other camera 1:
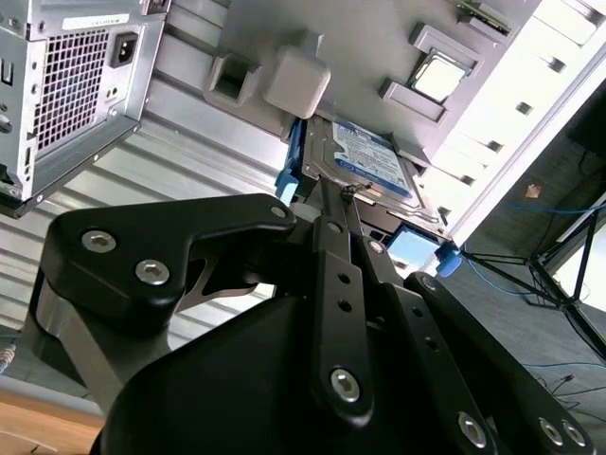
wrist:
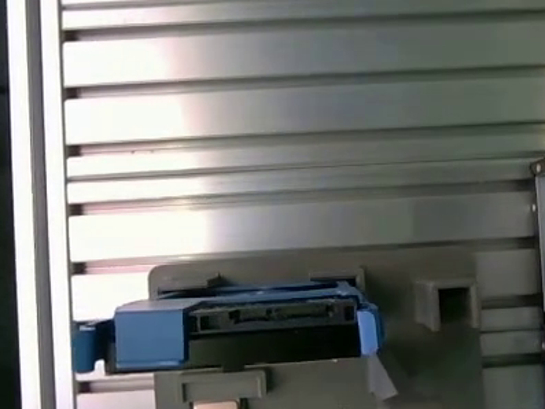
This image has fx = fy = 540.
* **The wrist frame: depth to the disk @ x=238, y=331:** 21.3 centimetres
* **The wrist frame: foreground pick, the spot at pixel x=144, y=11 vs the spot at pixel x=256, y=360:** The spot at pixel x=256, y=360
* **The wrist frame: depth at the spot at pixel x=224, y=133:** 37.6 centimetres
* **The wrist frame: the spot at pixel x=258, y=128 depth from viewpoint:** 37.4 centimetres
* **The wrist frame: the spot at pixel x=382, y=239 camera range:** 36.1 centimetres
